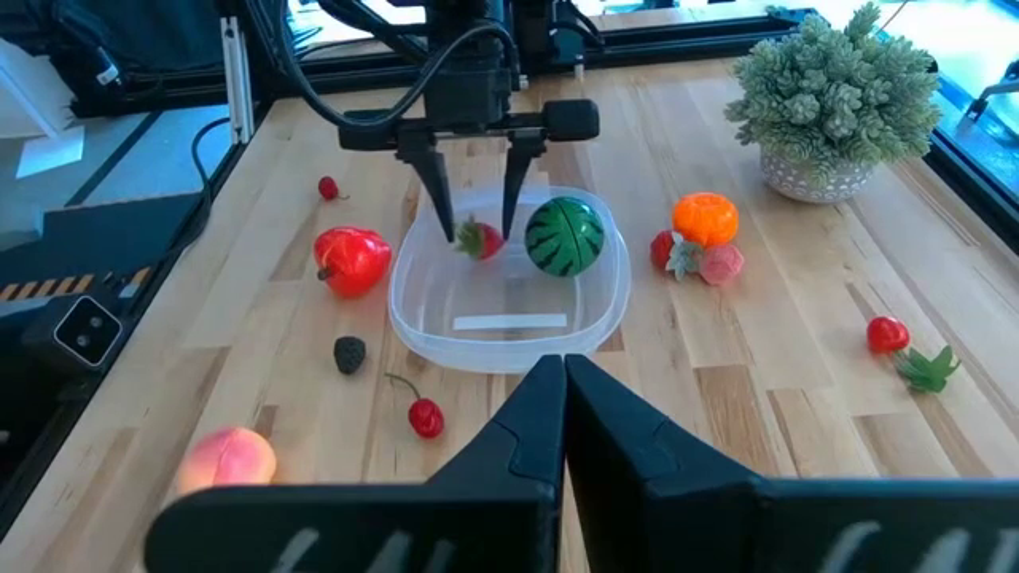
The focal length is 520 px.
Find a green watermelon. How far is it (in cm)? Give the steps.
Location: (561, 233)
Edge pixels: (536, 265), (592, 209)
Size in pixels = sqrt((592 - 536)^2 + (265 - 209)^2) = 79 px
Real size: about 6.0 cm
Depth = focal length * real size / size in pixels = 520 * 6.0 / 79 = 39.5 cm
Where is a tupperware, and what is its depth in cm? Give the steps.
Location: (507, 303)
Edge pixels: (389, 306), (629, 258)
Size in pixels = sqrt((629 - 389)^2 + (306 - 258)^2) = 245 px
Real size: about 19.2 cm
Depth = focal length * real size / size in pixels = 520 * 19.2 / 245 = 40.8 cm
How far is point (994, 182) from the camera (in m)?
0.454
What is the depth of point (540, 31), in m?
0.652
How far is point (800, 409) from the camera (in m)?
0.337
